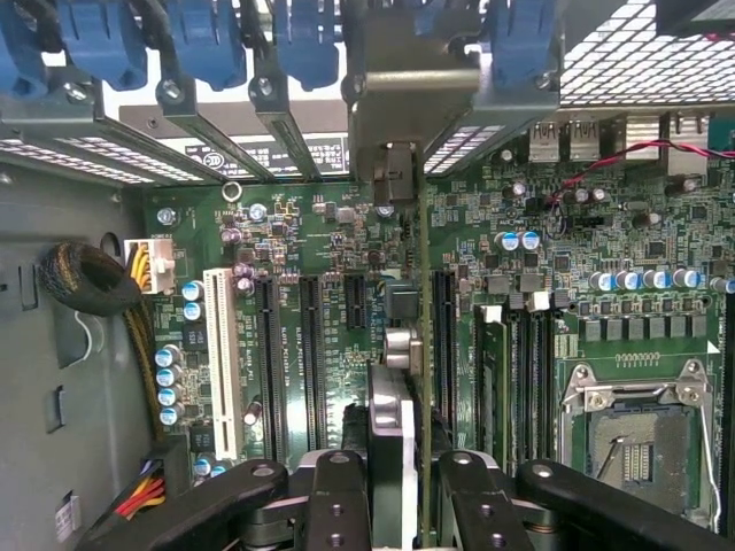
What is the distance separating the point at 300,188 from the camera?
0.21 metres

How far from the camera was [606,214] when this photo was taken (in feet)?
0.70

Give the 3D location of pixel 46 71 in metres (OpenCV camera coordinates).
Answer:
(-0.067, -0.044, 0.093)

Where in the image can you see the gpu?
(422, 346)

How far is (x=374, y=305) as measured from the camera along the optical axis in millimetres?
212

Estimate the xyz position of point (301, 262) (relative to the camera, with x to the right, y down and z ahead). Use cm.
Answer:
(-3.0, -0.9, 20.9)

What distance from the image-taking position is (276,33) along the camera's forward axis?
8.6cm

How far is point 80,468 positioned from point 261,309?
90mm

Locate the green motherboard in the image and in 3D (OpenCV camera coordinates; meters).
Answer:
[311, 230], at (-0.025, -0.023, 0.208)

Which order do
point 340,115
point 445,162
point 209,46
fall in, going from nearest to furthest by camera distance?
point 209,46 < point 340,115 < point 445,162

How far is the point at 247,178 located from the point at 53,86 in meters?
0.10

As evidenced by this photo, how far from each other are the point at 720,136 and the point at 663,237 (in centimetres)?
5.0

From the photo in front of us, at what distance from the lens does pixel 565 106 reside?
173 mm

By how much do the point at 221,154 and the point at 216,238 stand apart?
0.07m

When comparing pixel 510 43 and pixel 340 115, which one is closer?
pixel 510 43

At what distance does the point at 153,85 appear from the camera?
9.7 cm

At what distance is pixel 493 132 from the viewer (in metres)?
0.12

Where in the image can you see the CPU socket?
(631,434)

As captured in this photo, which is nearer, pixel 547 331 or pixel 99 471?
pixel 99 471

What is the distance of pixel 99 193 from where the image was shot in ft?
0.59
